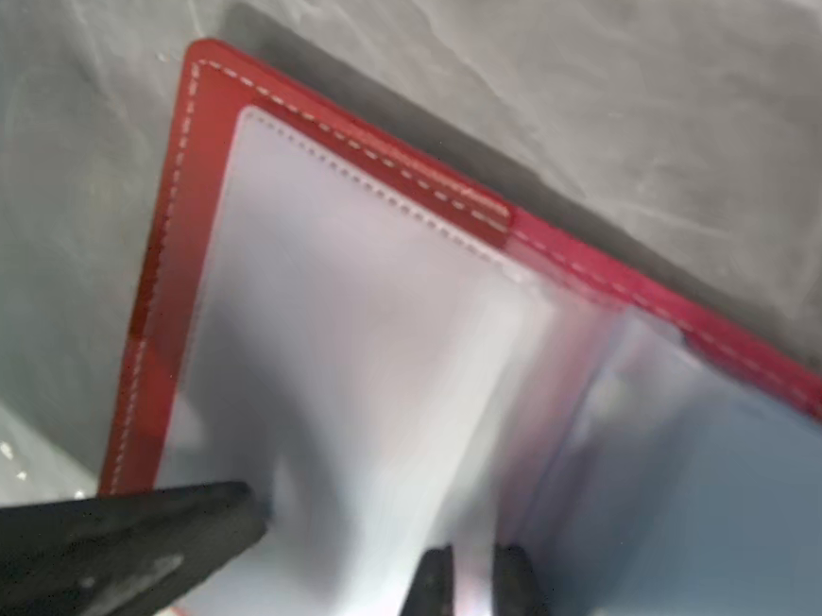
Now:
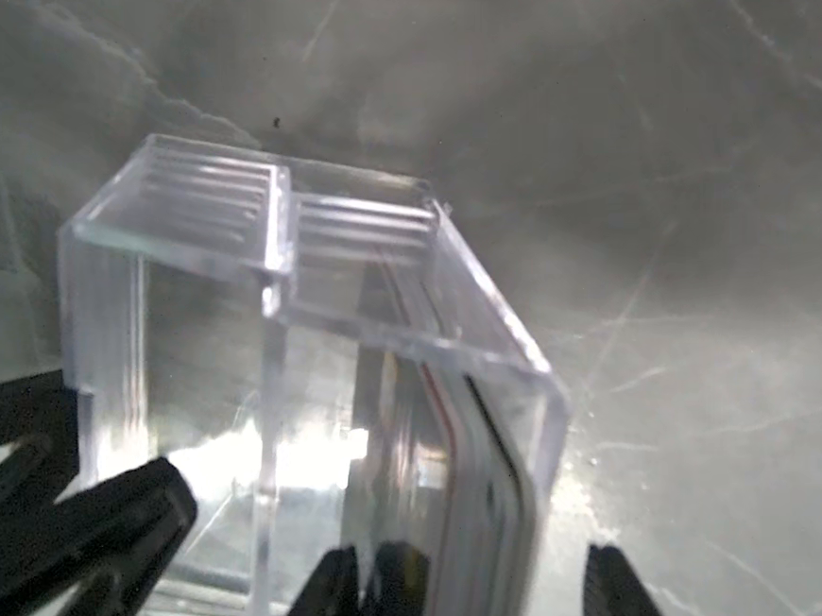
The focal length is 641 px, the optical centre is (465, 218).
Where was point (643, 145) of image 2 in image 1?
out of view
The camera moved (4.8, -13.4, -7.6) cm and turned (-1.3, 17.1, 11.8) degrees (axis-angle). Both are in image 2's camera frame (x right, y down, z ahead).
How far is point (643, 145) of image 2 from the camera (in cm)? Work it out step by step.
In image 1: out of view, so can't triangulate
Depth ≈ 12.0 cm
